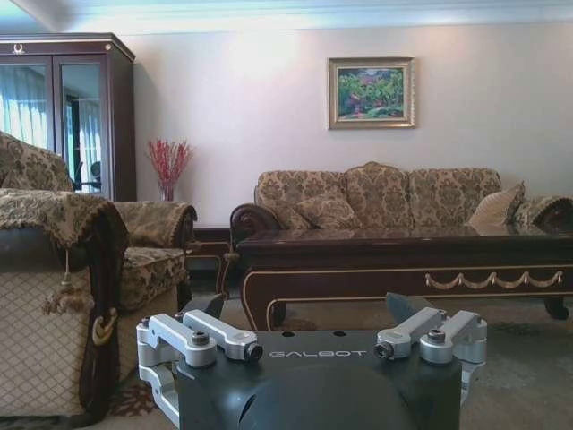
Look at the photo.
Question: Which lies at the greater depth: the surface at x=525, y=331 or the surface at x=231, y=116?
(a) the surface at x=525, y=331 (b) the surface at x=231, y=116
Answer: (b)

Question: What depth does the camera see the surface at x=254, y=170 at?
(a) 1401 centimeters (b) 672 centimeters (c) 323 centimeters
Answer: (c)

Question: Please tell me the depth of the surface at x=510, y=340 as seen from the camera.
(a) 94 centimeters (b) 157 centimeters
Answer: (b)

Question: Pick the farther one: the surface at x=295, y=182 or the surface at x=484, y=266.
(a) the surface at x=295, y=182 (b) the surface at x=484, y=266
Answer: (a)

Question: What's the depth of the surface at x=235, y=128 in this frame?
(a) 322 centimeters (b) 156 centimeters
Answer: (a)

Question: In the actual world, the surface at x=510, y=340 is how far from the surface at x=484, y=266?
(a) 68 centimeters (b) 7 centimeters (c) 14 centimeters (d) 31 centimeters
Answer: (a)

